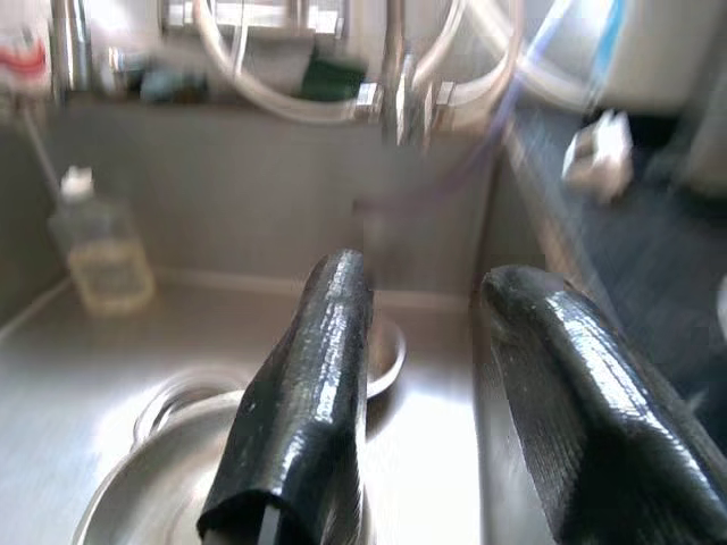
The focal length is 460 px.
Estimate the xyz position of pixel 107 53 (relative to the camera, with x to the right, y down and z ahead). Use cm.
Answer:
(-28.1, -22.9, 49.6)

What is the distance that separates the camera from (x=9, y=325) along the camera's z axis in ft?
1.670

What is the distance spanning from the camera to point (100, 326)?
1.720 ft

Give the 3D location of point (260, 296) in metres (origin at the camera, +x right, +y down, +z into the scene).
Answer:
(-0.128, 0.042, 0.567)

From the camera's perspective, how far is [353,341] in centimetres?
6.7

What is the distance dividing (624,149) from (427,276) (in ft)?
0.940

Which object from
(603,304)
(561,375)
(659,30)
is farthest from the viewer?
(659,30)

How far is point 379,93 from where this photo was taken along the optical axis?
0.328 metres

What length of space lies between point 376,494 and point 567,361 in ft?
1.107

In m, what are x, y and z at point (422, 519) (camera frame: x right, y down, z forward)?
(0.044, 0.193, 0.338)

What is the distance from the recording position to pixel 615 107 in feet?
1.161

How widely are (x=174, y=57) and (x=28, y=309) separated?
13.32 inches

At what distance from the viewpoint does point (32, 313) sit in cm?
53.1

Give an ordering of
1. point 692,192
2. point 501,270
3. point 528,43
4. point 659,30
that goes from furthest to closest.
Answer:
point 528,43, point 659,30, point 692,192, point 501,270

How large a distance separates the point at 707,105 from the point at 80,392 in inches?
22.07

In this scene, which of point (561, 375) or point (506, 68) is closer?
point (561, 375)

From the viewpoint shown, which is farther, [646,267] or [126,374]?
[126,374]

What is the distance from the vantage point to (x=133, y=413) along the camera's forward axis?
43.0 cm

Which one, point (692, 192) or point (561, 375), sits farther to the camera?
point (692, 192)

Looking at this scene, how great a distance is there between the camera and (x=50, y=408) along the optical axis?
1.419 feet

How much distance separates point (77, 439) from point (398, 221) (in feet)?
1.230

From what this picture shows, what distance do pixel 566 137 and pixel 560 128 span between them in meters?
0.024

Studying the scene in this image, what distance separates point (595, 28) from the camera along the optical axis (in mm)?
412
